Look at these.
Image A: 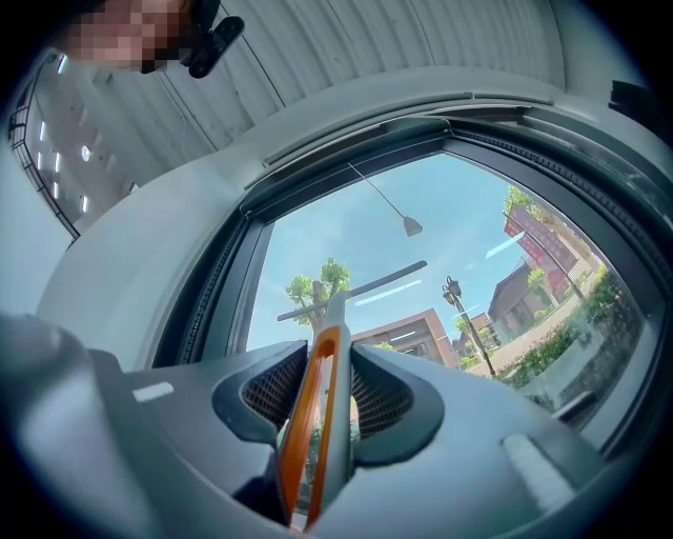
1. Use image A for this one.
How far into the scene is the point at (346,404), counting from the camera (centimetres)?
6
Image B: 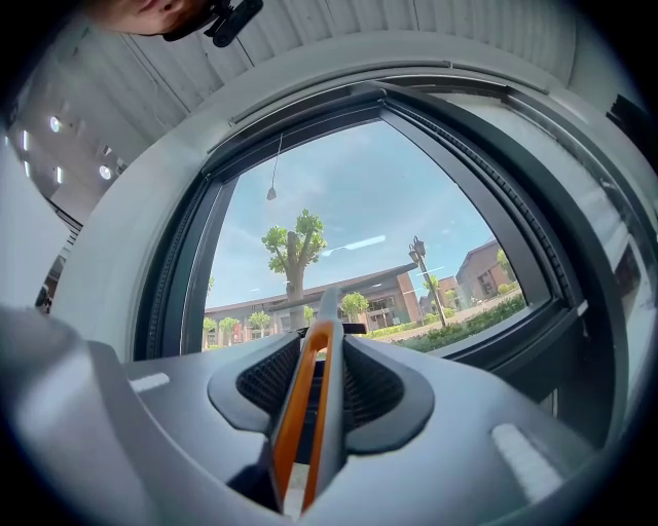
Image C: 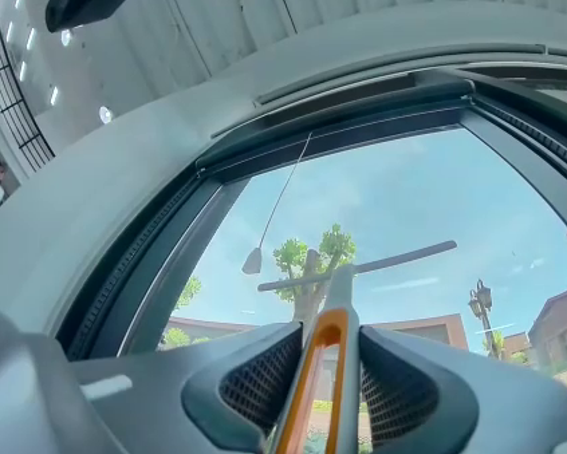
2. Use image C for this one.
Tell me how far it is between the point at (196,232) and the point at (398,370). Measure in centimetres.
63
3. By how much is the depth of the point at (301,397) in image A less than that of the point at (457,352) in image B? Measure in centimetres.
5
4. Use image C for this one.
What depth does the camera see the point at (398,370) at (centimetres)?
6
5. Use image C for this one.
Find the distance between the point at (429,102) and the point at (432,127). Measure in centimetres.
7
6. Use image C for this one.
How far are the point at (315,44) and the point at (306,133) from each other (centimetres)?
89
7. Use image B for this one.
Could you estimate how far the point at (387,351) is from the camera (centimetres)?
7
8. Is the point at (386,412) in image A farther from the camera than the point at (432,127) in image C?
no
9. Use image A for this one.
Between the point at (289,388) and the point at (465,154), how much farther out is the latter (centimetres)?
28
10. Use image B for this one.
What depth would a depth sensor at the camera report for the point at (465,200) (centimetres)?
25
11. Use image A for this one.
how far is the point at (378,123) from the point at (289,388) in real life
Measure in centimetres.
80
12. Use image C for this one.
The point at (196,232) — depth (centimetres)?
61
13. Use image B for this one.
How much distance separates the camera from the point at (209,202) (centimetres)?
54
